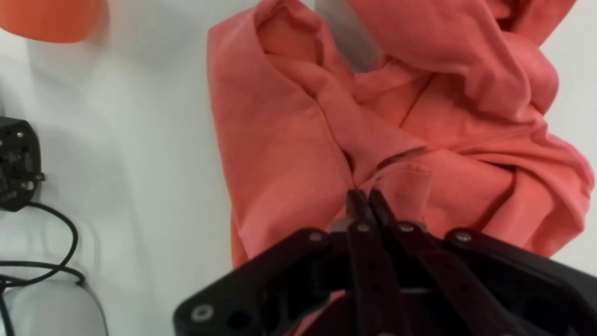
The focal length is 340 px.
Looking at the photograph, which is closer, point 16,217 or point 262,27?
point 262,27

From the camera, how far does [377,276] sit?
9.3cm

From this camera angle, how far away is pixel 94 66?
0.24m

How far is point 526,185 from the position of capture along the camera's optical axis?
0.593 feet

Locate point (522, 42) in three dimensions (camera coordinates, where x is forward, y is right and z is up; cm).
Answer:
(16.9, 10.9, 6.3)

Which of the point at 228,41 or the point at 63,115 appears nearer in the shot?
the point at 228,41

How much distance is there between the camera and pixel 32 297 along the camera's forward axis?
9.74 inches

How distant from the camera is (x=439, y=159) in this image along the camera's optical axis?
18.1cm

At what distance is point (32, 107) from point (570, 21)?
35.5 cm

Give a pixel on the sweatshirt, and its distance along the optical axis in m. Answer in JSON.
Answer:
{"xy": [280, 153], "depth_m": 0.194}

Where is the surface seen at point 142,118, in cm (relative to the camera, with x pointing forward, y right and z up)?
(24.2, -11.1, 3.6)

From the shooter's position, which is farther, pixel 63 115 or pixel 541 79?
pixel 63 115

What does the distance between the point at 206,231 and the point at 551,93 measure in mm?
231

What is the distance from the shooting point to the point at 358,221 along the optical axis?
5.22 inches

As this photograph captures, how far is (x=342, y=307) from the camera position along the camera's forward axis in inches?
3.55

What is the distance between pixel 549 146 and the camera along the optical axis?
7.15 inches

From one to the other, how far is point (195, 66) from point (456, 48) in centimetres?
15.9

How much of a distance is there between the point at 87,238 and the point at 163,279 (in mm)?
69
